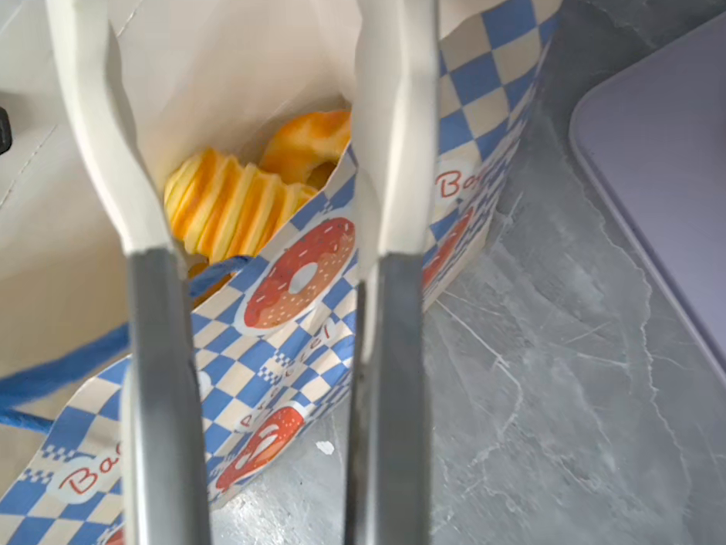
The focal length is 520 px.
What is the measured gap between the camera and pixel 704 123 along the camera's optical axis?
395mm

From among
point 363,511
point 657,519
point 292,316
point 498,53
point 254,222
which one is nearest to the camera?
point 363,511

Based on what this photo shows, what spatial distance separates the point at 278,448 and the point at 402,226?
0.213 m

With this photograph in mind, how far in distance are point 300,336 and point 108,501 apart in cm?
8.7

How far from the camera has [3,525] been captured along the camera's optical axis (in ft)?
0.451

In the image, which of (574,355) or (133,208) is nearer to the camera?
(133,208)

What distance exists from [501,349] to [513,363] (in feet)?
0.040

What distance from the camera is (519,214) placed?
403 millimetres

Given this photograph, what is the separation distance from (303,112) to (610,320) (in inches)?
9.57

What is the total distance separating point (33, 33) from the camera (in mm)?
170

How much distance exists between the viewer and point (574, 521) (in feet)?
1.193

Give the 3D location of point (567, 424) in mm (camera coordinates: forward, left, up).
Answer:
(374, -132, -96)

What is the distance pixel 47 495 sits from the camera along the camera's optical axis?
0.145 metres

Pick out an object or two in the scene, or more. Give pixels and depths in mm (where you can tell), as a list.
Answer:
- ring donut [312,141]
- croissant [225,204]: 267 mm

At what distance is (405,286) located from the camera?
2.78 inches

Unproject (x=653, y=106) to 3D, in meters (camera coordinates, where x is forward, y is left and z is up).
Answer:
(0.402, -0.197, 0.109)

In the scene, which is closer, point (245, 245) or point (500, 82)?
point (500, 82)

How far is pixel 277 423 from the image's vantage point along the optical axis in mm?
238
